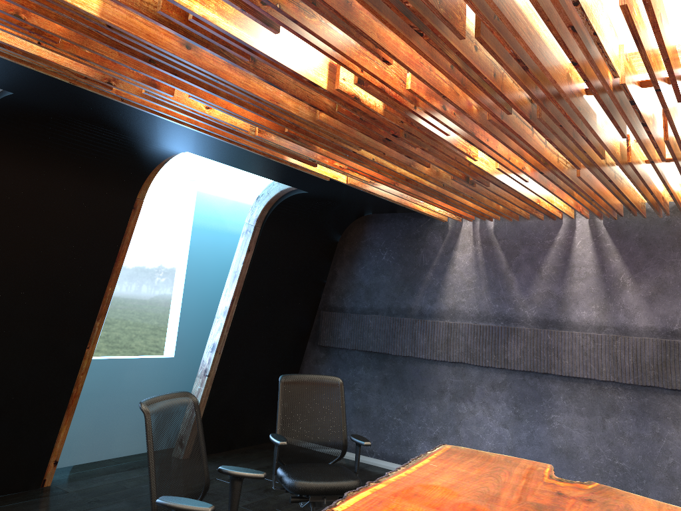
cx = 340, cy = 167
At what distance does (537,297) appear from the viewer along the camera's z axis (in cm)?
639

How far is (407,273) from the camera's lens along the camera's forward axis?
7367 mm

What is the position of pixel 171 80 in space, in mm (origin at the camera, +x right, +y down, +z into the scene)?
(-944, -486, 3253)

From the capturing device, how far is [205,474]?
3.39m

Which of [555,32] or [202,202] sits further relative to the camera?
[202,202]

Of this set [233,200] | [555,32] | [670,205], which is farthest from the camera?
[233,200]

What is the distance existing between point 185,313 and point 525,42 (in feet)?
20.0

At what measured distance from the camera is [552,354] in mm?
6142

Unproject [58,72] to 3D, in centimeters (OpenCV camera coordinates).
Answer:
(-157, -53, 324)

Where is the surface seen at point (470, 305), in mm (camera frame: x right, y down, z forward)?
(1516, 1605, 6799)

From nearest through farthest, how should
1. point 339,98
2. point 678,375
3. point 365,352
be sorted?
point 339,98
point 678,375
point 365,352

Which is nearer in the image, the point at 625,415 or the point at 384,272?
the point at 625,415

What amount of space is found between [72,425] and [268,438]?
2603 millimetres

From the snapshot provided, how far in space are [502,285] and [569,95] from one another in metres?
4.06

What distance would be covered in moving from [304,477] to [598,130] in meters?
3.14

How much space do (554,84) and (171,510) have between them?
2.78 metres

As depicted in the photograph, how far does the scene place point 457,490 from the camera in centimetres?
334

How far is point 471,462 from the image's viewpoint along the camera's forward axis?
13.3 ft

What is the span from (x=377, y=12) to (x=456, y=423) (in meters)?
5.64

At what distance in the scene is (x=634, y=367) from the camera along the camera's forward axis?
5690 mm

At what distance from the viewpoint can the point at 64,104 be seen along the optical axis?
4.16m

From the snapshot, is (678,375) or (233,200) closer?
(678,375)

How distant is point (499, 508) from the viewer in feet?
10.1
